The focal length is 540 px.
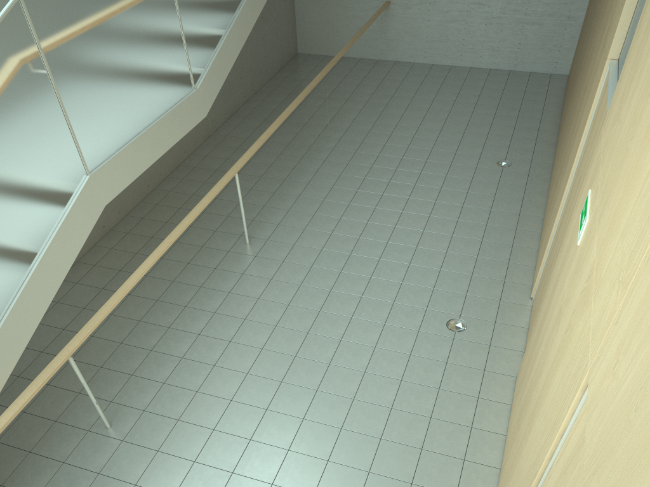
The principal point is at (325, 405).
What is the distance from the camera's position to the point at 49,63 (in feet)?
10.5

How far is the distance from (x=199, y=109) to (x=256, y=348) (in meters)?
2.13

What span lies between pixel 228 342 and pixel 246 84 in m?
5.59

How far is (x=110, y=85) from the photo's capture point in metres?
3.69

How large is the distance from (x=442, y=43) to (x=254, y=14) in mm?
5135

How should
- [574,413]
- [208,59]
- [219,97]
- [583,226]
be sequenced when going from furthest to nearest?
[219,97] → [208,59] → [583,226] → [574,413]

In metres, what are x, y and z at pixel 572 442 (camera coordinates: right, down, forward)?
(0.90, 0.14, 1.96)

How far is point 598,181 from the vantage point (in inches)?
104

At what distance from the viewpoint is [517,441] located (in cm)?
339

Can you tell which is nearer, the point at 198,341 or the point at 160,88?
the point at 160,88

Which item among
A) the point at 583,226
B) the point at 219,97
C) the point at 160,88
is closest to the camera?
the point at 583,226

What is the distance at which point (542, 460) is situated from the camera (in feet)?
7.55

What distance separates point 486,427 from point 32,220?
3467 millimetres

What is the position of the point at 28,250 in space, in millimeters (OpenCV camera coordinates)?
(-1851, -965, 3364)

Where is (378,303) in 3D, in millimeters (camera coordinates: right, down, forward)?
(521, -985, 5235)

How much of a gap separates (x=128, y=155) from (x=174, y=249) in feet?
6.48

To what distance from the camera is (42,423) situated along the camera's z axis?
14.5 ft

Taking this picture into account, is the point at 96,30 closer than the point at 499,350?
Yes

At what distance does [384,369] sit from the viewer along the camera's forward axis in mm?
4668

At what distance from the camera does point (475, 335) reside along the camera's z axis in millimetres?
4895

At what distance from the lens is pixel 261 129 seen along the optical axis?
7844mm

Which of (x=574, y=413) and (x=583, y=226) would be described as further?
(x=583, y=226)

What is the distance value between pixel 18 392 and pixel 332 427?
2752 mm
